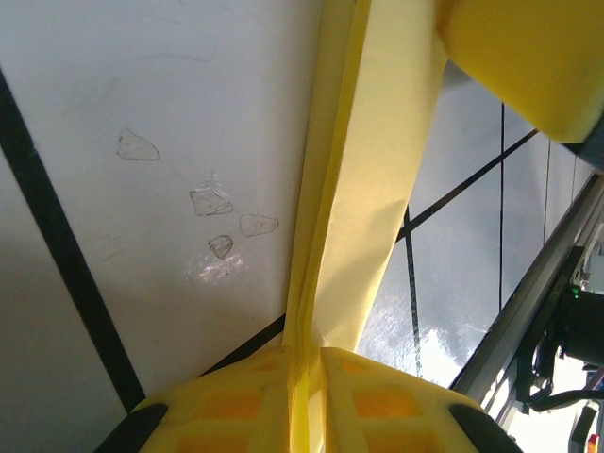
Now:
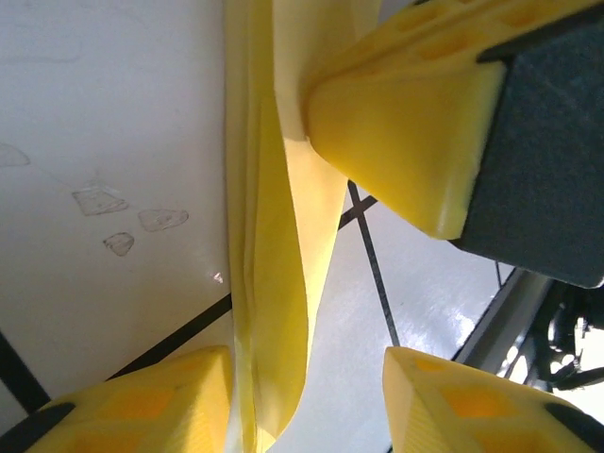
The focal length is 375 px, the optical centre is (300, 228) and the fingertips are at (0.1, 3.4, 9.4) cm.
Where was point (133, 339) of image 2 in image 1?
[219, 341]
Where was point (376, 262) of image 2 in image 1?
[413, 281]
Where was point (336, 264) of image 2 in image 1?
[384, 280]
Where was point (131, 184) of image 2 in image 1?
[238, 187]
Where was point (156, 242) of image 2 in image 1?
[250, 247]
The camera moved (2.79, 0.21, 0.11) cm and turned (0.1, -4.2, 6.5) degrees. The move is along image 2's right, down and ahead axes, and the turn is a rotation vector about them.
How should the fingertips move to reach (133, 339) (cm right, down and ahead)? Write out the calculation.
In image 1: (219, 341)
Lens distortion: small
Corrected for the turn = (219, 341) rotated by (-0.1, 4.2, -6.5) degrees = (260, 347)
Shift in x = 260 − 133 = 127 px
Pixels from centre = 260 − 300 = -40 px
Depth = (focal length × move right − pixels from centre × move ahead) ÷ shift = (375 × 2.79 − (-40) × 0.11) ÷ 127 = (1046.25 − (-4.4)) ÷ 127 = 1050.65 ÷ 127 = 8.3 cm
Right of the camera = (x − centre x) × depth ÷ focal length = (133 − 300) × 8.3 ÷ 375 = -3.7 cm
Down from the camera = (y − centre y) × depth ÷ focal length = (339 − 228) × 8.3 ÷ 375 = 2.5 cm
From the fingertips = (right, down, depth) − fingertips = (-3.7, 2.5, 8.3) − (0.1, 3.4, 9.4) = (-3.8, -0.9, -1.1) cm
Would the fingertips close on that exact spot? maybe
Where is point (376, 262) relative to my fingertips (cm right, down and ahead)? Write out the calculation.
In image 1: (413, 281)
Lens distortion: small
Corrected for the turn = (413, 281) rotated by (-0.1, 4.2, -6.5) degrees = (449, 268)
Shift in x = 449 − 376 = 73 px
Pixels from centre = 449 − 300 = 149 px
Depth = (focal length × move right − pixels from centre × move ahead) ÷ shift = (375 × 2.79 − 149 × 0.11) ÷ 73 = (1046.25 − 16.39) ÷ 73 = 1029.86 ÷ 73 = 14.1 cm
Right of the camera = (x − centre x) × depth ÷ focal length = (376 − 300) × 14.1 ÷ 375 = 2.9 cm
Down from the camera = (y − centre y) × depth ÷ focal length = (262 − 228) × 14.1 ÷ 375 = 1.3 cm
From the fingertips = (right, down, depth) − fingertips = (2.9, 1.3, 14.1) − (0.1, 3.4, 9.4) = (2.8, -2.1, 4.7) cm
Would the fingertips close on that exact spot? no
